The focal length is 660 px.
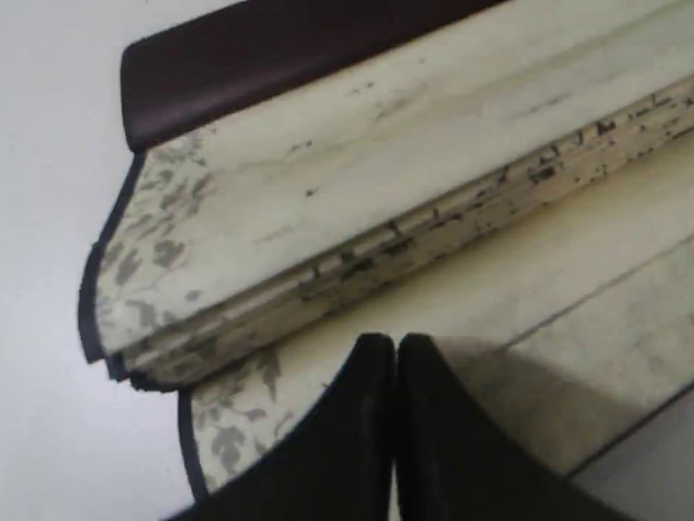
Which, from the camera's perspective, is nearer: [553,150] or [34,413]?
[553,150]

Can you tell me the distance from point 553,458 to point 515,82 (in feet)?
0.230

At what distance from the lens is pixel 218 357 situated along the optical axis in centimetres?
13.8

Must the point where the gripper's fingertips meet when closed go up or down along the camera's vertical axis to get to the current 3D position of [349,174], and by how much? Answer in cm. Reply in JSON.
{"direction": "up", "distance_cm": 3.9}

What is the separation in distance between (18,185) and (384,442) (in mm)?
144

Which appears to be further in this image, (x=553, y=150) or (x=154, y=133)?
(x=154, y=133)

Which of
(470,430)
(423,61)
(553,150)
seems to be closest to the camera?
(470,430)

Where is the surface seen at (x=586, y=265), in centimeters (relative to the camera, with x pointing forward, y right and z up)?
(12.6, 4.7, -0.1)

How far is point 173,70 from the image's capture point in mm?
166

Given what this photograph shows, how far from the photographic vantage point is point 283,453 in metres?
0.077

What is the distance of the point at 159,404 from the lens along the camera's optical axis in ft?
0.514

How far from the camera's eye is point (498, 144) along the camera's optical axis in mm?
120

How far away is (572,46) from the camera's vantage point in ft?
0.406

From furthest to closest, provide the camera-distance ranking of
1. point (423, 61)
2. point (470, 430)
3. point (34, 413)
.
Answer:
point (34, 413), point (423, 61), point (470, 430)

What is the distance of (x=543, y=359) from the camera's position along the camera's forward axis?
0.122 m

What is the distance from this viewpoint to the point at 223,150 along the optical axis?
149 mm

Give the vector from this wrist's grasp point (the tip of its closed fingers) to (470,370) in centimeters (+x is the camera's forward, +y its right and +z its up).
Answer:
(0.3, 1.5, 0.2)

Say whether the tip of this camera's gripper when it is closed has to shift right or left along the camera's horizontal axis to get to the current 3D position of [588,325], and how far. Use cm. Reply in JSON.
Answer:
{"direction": "right", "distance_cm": 3.6}

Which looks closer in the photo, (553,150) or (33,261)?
(553,150)

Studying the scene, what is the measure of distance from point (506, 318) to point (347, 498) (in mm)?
69

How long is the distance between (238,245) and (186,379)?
0.106 feet

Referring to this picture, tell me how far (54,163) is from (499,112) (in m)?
0.126

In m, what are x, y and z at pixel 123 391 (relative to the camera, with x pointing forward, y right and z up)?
(0.161, -0.052, -0.030)

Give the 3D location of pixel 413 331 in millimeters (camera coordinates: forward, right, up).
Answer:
(131, 13, -14)

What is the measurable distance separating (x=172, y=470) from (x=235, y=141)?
74 mm

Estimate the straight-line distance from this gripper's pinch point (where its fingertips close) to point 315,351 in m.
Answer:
0.022

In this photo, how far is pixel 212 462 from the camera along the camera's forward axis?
0.454 feet
